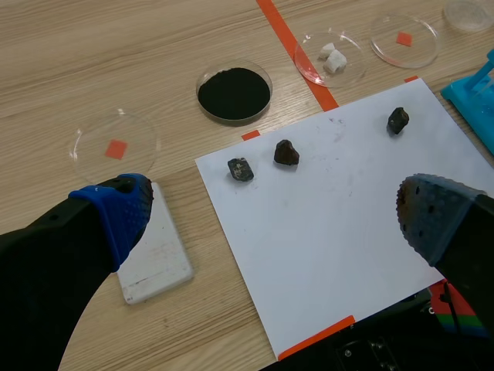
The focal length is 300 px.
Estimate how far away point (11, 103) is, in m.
0.349
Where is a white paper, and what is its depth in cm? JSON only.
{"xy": [323, 254], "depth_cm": 29.2}
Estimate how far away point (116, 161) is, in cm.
32.3
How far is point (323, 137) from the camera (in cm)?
34.1
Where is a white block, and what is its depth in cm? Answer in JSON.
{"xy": [335, 63], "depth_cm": 36.8}
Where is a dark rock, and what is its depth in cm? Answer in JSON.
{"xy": [241, 170], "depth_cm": 30.2}
